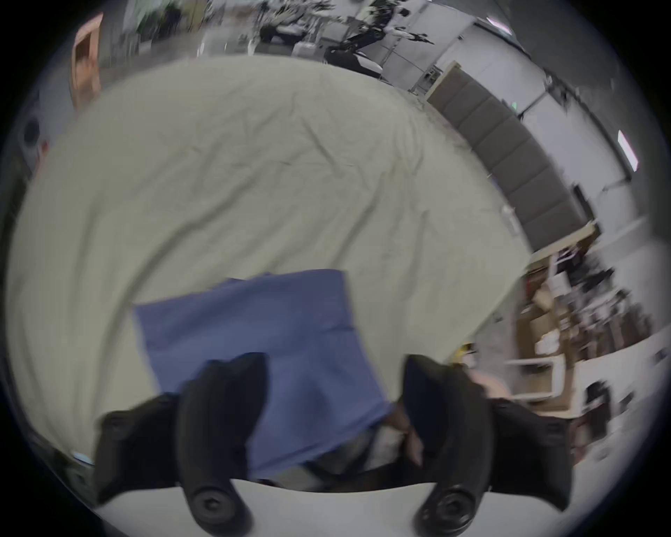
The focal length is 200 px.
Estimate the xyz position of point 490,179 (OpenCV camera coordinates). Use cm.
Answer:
(75.5, -44.1, 71.2)

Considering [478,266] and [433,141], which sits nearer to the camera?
[478,266]

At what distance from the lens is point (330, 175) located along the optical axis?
305mm

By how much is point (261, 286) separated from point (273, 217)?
0.096 meters

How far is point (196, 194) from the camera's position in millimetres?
213

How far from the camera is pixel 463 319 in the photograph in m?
0.304

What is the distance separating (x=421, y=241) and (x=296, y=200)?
0.224 m

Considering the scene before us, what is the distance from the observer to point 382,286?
266 millimetres

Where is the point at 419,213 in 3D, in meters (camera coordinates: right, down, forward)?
(0.164, -0.110, 0.357)

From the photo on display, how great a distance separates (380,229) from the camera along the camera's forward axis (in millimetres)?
301

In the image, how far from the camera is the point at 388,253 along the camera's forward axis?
0.291 metres

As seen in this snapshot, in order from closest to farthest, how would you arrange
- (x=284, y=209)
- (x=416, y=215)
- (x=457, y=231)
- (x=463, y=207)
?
(x=284, y=209)
(x=416, y=215)
(x=457, y=231)
(x=463, y=207)

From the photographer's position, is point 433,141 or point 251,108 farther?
point 433,141

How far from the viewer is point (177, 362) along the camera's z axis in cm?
13.9

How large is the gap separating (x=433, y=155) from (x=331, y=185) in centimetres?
44.7

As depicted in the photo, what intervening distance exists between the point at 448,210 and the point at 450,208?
14mm

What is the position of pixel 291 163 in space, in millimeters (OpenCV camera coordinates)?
(-70, -170, 286)

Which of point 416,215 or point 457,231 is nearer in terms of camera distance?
point 416,215

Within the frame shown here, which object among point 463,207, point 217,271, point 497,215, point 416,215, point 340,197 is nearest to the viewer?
point 217,271

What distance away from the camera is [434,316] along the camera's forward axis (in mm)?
281

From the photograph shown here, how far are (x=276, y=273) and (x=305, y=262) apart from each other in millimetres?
39

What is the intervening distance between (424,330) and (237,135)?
443 mm

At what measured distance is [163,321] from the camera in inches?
5.78
